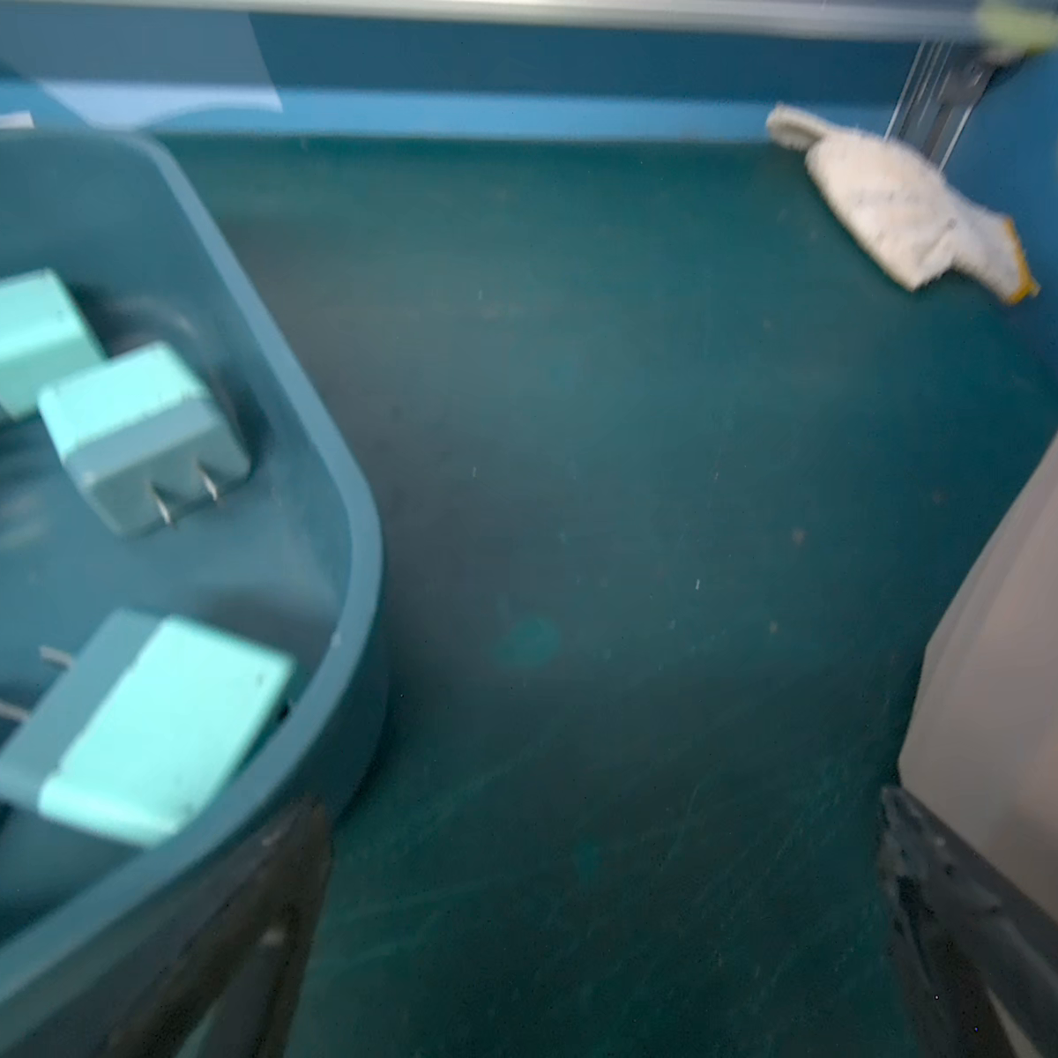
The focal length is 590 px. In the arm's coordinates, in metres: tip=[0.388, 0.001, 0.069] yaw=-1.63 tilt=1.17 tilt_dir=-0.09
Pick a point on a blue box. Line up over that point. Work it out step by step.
Blue box: at (353, 595)
Spot straight below the gripper: (594, 913)
Error right in the image ≈ -0.052 m
Error up in the image ≈ 0.040 m
Image right, in the arm's axes = (cos(yaw), sin(yaw)) = (cos(-1.63), sin(-1.63)) = (-0.059, -0.998)
Image up, in the arm's axes = (-sin(yaw), cos(yaw)) = (0.998, -0.059)
Move = error right * image right + error up * image up = -0.052 * (-0.059, -0.998) + 0.040 * (0.998, -0.059) = (0.043, 0.050) m
Target = tip + move = (0.388, 0.001) + (0.043, 0.050) = (0.431, 0.051) m
Length of the move = sqrt(0.043^2 + 0.050^2) = 0.066 m
Lined up before moving (within 0.02 m)? 0.066 >= 0.02, so no
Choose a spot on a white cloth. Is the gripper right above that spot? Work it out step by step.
White cloth: at (900, 212)
Spot straight below the gripper: (594, 913)
Error right in the image ≈ 0.170 m
Error up in the image ≈ 0.316 m
Image right, in the arm's axes = (cos(yaw), sin(yaw)) = (cos(-1.63), sin(-1.63)) = (-0.059, -0.998)
Image up, in the arm's axes = (-sin(yaw), cos(yaw)) = (0.998, -0.059)
Move = error right * image right + error up * image up = 0.170 * (-0.059, -0.998) + 0.316 * (0.998, -0.059) = (0.305, -0.188) m
Target = tip + move = (0.388, 0.001) + (0.305, -0.188) = (0.693, -0.187) m
Length of the move = sqrt(0.305^2 + (-0.188)^2) = 0.358 m
Lined up (within 0.02 m)? 0.358 >= 0.02, so no
